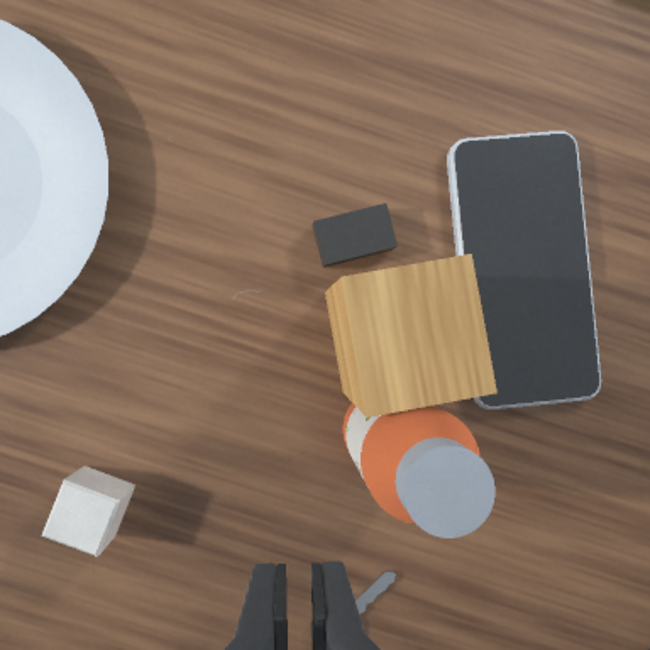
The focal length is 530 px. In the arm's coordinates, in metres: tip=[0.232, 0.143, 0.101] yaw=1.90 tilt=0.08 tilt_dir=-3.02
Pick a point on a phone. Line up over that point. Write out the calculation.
Phone: pixel (528, 264)
Where the gripper would land: (292, 463)
Error right in the image ≈ 0.126 m
Error up in the image ≈ 0.103 m
Image right, in the arm's axes = (cos(yaw), sin(yaw)) = (cos(1.90), sin(1.90)) = (-0.323, 0.946)
Image up, in the arm's axes = (-sin(yaw), cos(yaw)) = (-0.946, -0.323)
Move = error right × image right + error up × image up = 0.126 × (-0.323, 0.946) + 0.103 × (-0.946, -0.323) = (-0.138, 0.086) m
Target = tip + move = (0.232, 0.143) + (-0.138, 0.086) = (0.094, 0.229) m
Length of the move = √((-0.138)² + 0.086²) = 0.163 m
Lined up before the move (within 0.02 m)? 0.163 ≥ 0.02, so no
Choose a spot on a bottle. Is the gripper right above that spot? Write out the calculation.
Bottle: pixel (422, 468)
Where the gripper would land: (292, 463)
Error right in the image ≈ 0.041 m
Error up in the image ≈ 0.025 m
Image right, in the arm's axes = (cos(yaw), sin(yaw)) = (cos(1.90), sin(1.90)) = (-0.323, 0.946)
Image up, in the arm's axes = (-sin(yaw), cos(yaw)) = (-0.946, -0.323)
Move = error right × image right + error up × image up = 0.041 × (-0.323, 0.946) + 0.025 × (-0.946, -0.323) = (-0.037, 0.031) m
Target = tip + move = (0.232, 0.143) + (-0.037, 0.031) = (0.195, 0.174) m
Length of the move = √((-0.037)² + 0.031²) = 0.048 m
Lined up (within 0.02 m)? 0.048 ≥ 0.02, so no
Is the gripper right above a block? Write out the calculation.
Block: pixel (410, 336)
Where the gripper would land: (292, 463)
Error right in the image ≈ 0.045 m
Error up in the image ≈ 0.068 m
Image right, in the arm's axes = (cos(yaw), sin(yaw)) = (cos(1.90), sin(1.90)) = (-0.323, 0.946)
Image up, in the arm's axes = (-sin(yaw), cos(yaw)) = (-0.946, -0.323)
Move = error right × image right + error up × image up = 0.045 × (-0.323, 0.946) + 0.068 × (-0.946, -0.323) = (-0.079, 0.021) m
Target = tip + move = (0.232, 0.143) + (-0.079, 0.021) = (0.153, 0.164) m
Length of the move = √((-0.079)² + 0.021²) = 0.082 m
Lined up (within 0.02 m)? 0.082 ≥ 0.02, so no
